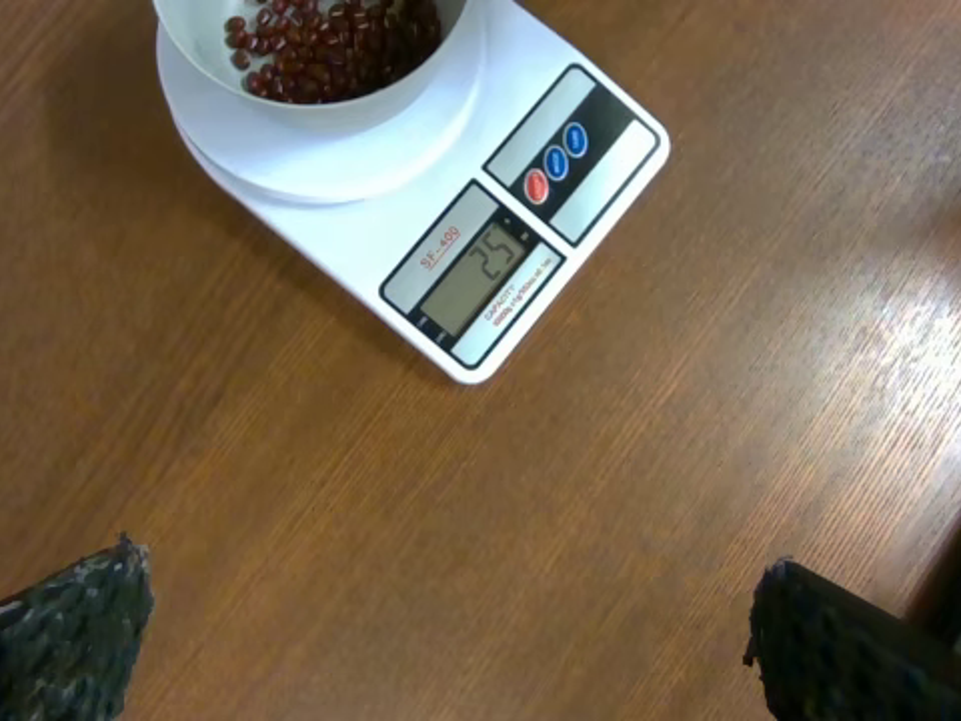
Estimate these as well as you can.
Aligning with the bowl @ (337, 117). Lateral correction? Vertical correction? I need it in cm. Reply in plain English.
In the wrist camera view, aligning the jaws with the bowl takes a move of 4.6cm to the left and 4.8cm up.
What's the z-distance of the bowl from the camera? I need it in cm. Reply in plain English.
The photo places the bowl at a depth of 24.3cm.
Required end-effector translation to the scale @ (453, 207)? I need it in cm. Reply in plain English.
Seen from the gripper's frame, the fingertips reach the scale by moving 0.3cm to the left, 0.7cm up and 22.0cm forward.
